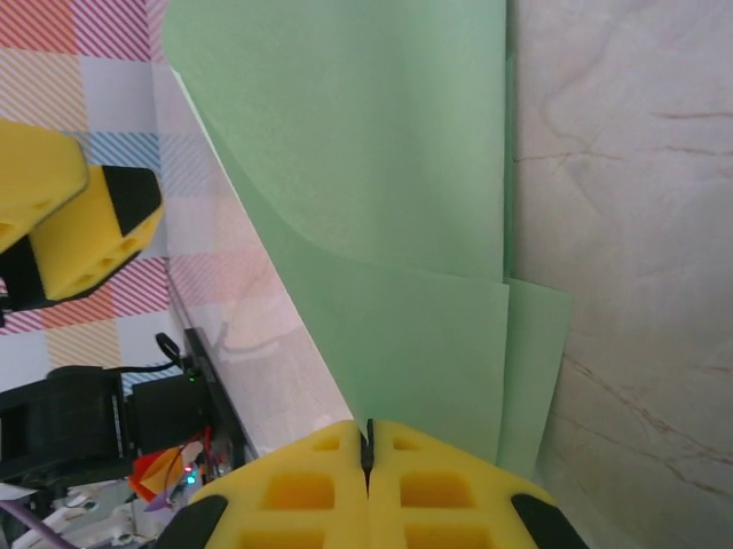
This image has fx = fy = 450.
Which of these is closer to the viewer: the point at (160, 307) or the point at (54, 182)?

The point at (54, 182).

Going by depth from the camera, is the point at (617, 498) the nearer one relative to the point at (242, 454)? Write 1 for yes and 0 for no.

1

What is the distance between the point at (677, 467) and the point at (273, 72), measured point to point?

3.9 in.

